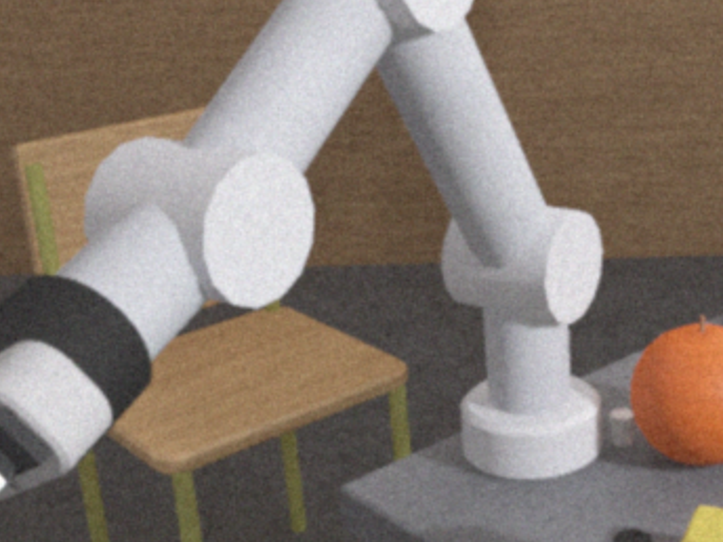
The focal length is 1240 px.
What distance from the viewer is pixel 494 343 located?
2.318 ft

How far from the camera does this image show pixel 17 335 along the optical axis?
44.8 cm

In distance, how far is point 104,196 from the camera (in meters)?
0.52

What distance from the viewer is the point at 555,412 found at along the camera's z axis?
2.329ft

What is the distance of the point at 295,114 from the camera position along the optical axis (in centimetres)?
52.3
